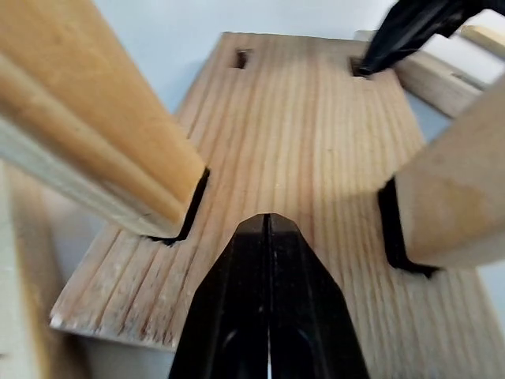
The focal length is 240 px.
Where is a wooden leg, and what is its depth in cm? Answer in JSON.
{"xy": [84, 125], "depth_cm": 6.0}
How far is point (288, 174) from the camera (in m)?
0.115
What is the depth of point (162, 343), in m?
0.080
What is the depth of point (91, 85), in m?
0.061
